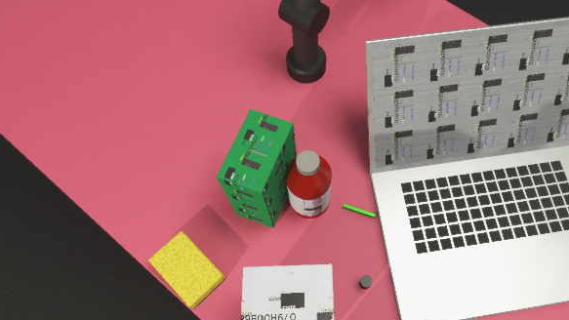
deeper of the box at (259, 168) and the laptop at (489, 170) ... the laptop
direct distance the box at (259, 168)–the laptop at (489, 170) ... 15.0 inches
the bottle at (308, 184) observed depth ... 24.3 inches
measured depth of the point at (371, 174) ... 28.9 inches
